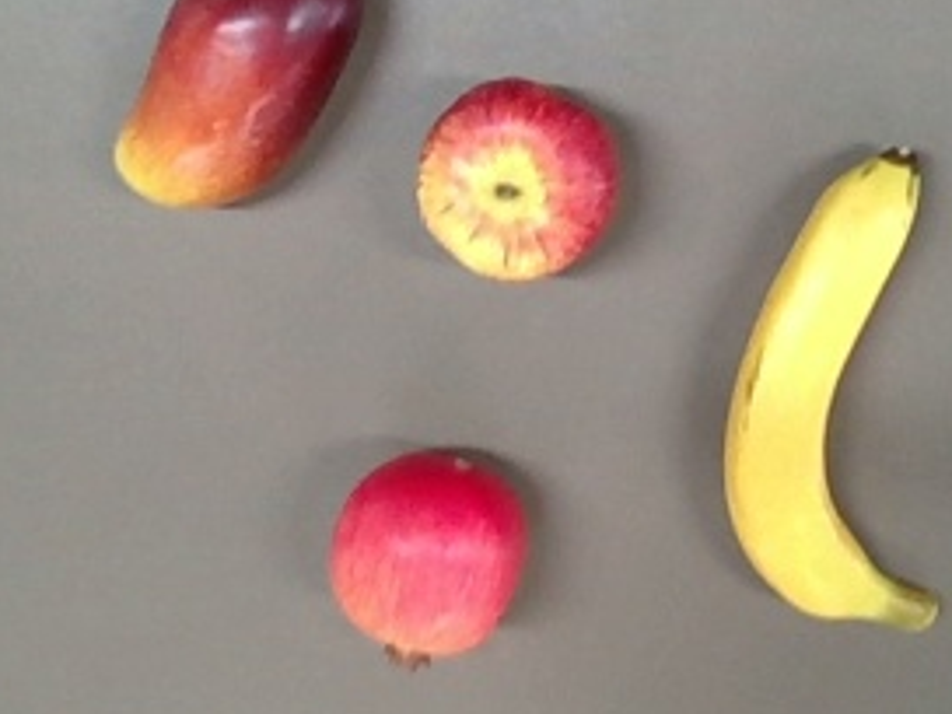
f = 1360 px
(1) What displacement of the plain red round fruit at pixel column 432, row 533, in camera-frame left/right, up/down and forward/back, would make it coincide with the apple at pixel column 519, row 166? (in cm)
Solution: 3.3 cm to the right, 13.6 cm up, 3.3 cm back
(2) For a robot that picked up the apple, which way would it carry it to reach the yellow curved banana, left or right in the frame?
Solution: Right
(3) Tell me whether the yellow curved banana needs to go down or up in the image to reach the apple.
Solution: Up
